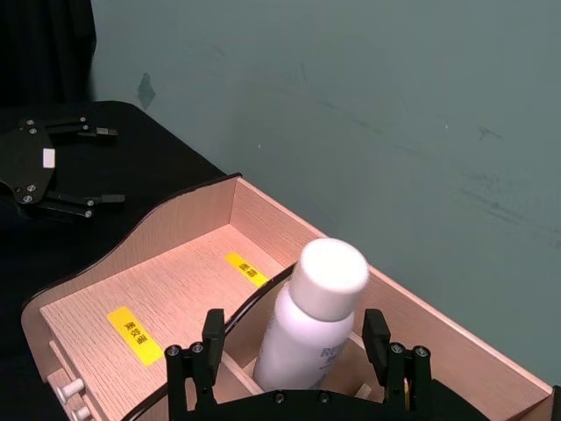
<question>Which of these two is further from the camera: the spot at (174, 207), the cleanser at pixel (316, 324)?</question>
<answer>the spot at (174, 207)</answer>
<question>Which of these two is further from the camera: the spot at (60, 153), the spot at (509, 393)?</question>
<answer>the spot at (60, 153)</answer>
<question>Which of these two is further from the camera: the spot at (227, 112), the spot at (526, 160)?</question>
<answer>the spot at (227, 112)</answer>
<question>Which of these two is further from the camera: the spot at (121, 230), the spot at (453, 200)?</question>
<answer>the spot at (121, 230)</answer>
